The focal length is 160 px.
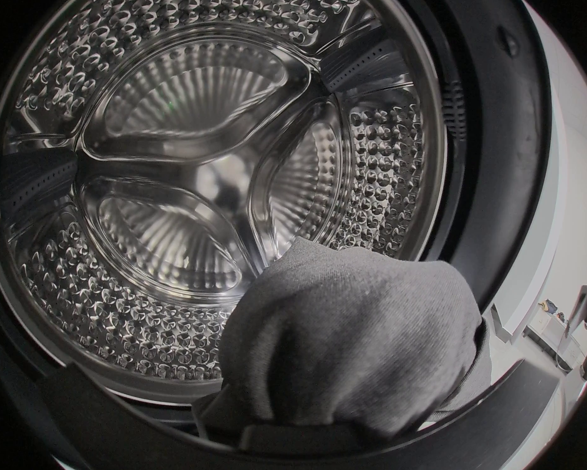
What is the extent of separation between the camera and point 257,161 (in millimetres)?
231

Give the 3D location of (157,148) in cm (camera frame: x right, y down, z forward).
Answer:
(-18.7, -11.9, 16.8)

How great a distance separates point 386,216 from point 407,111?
182mm

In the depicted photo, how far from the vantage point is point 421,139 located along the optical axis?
0.181 metres

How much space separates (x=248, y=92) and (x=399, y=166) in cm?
27.0

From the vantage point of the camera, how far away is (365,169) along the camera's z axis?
0.293 metres

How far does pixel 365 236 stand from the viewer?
31.2cm

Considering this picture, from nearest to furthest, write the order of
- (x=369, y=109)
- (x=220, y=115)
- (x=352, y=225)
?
(x=220, y=115) → (x=369, y=109) → (x=352, y=225)

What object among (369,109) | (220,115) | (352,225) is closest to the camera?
(220,115)

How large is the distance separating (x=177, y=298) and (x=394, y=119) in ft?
1.663

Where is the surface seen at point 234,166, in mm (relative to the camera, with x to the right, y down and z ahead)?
(-85, -98, 216)

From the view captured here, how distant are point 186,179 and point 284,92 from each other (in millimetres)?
208

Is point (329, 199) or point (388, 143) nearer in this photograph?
point (388, 143)

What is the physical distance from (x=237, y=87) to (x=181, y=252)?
0.283 meters

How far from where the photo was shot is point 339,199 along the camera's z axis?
14.04 inches

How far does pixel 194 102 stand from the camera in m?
0.168

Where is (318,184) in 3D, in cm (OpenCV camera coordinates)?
(5.3, -10.6, 33.4)

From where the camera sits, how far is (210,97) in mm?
174

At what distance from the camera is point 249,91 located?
0.634 ft

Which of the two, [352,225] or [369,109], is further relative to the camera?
[352,225]

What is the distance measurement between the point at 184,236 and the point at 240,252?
0.333 feet

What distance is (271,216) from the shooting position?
0.291m
